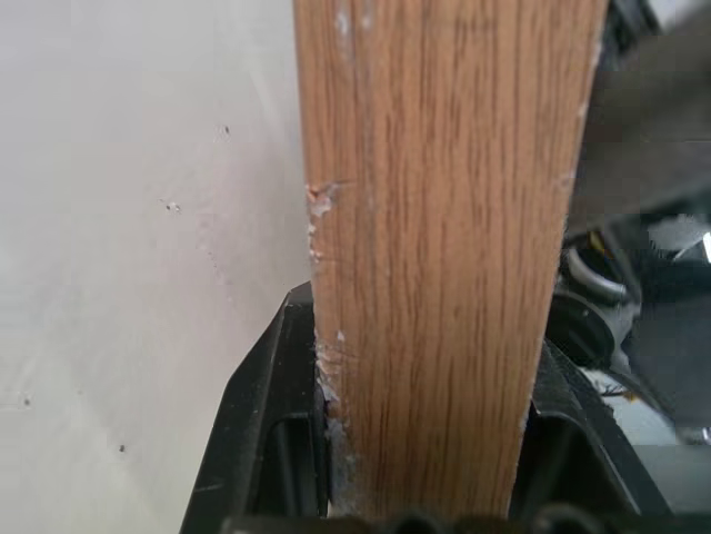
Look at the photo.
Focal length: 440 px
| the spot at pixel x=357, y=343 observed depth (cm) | 5.8 |
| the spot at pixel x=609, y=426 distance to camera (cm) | 6.1 |
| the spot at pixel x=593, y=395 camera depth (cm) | 6.6 |
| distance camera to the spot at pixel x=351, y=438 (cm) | 6.3 |
